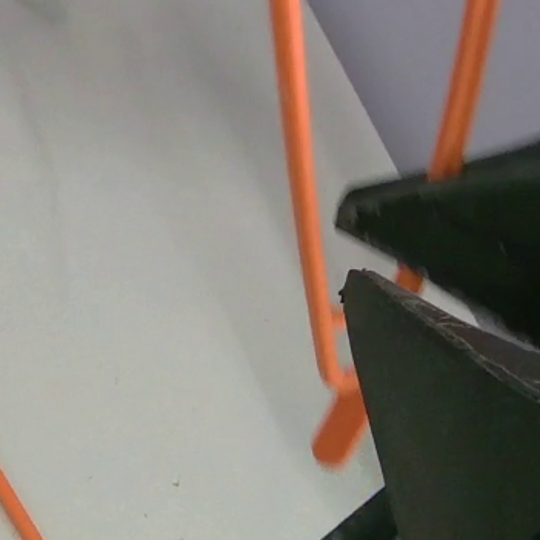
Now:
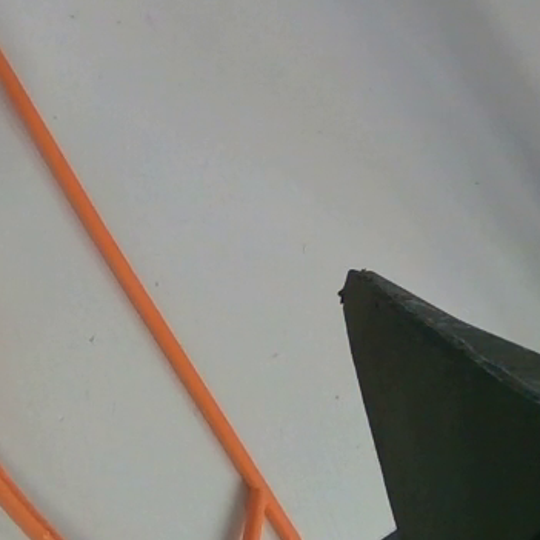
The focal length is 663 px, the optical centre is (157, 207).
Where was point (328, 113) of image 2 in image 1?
[139, 260]
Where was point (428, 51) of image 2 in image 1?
[224, 209]
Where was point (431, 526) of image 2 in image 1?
on the gripper
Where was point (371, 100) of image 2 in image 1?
[176, 250]
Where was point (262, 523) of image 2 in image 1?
out of view
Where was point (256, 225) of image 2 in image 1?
[74, 358]
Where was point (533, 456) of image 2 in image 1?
on the gripper
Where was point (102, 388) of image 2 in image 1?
out of view
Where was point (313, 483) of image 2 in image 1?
out of view
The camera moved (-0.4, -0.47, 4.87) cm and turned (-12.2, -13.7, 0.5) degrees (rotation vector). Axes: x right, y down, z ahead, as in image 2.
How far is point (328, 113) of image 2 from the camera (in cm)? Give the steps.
Same point in image 1: (139, 260)
Lens distortion: small
Corrected for the turn = (139, 260) rotated by (12.2, 13.7, -0.5) degrees = (301, 117)
Shift in x = 301 - 328 = -27 px
Pixels from centre = 301 - 157 = 144 px
Depth = (focal length * move right - pixels from centre * move ahead) / shift = (663 * (-0.4) - 144 * 4.87) / (-27) = (-265.2 - 701.28) / (-27) = -966.48 / (-27) = 35.8 cm
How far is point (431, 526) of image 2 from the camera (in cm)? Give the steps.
Same point in image 1: it moves with the camera, so can't triangulate
Estimated depth: about 10.4 cm
